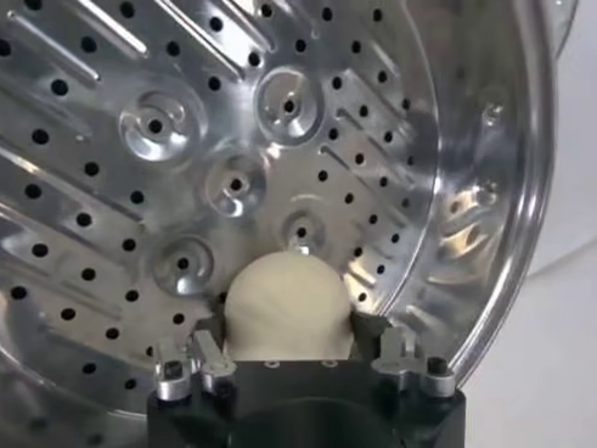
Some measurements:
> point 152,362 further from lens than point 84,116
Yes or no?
Yes.
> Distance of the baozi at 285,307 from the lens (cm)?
22.5 cm.
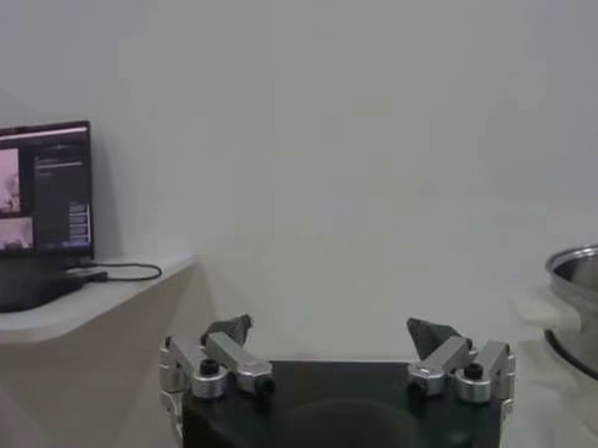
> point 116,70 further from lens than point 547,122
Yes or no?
Yes.
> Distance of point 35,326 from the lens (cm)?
42.0 cm.
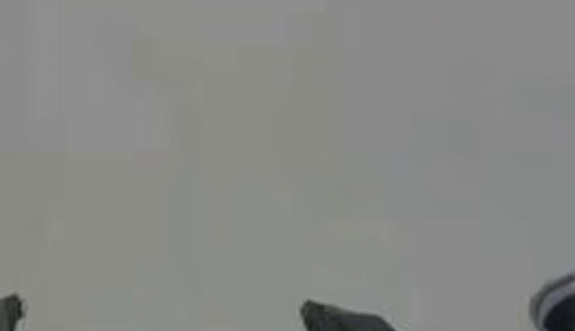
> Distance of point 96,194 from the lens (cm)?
67.7 cm.
